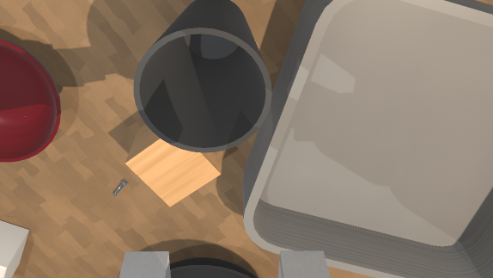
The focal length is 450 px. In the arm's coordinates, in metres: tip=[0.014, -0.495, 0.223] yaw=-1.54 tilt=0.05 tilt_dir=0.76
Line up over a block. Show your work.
Block: at (171, 166)
Going straight down, the gripper lands at: (232, 49)
Error right in the image ≈ -0.041 m
Error up in the image ≈ -0.069 m
Image right, in the arm's axes = (cos(yaw), sin(yaw)) = (cos(-1.54), sin(-1.54)) = (0.031, -1.000)
Image up, in the arm's axes = (-sin(yaw), cos(yaw)) = (1.000, 0.031)
Move = error right × image right + error up × image up = -0.041 × (0.031, -1.000) + (-0.069) × (1.000, 0.031) = (-0.070, 0.039) m
Target = tip + move = (0.014, -0.495) + (-0.070, 0.039) = (-0.056, -0.456) m
Distance to move = √((-0.070)² + 0.039²) = 0.080 m
Already lined up (within 0.02 m)? 0.080 ≥ 0.02, so no
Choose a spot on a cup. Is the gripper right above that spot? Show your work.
Cup: at (204, 79)
Going straight down, the gripper lands at: (232, 49)
Error right in the image ≈ -0.017 m
Error up in the image ≈ -0.009 m
Image right, in the arm's axes = (cos(yaw), sin(yaw)) = (cos(-1.54), sin(-1.54)) = (0.031, -1.000)
Image up, in the arm's axes = (-sin(yaw), cos(yaw)) = (1.000, 0.031)
Move = error right × image right + error up × image up = -0.017 × (0.031, -1.000) + (-0.009) × (1.000, 0.031) = (-0.010, 0.017) m
Target = tip + move = (0.014, -0.495) + (-0.010, 0.017) = (0.004, -0.478) m
Distance to move = √((-0.010)² + 0.017²) = 0.01972 m
Lined up (within 0.02 m)? 0.01972 < 0.02, so yes
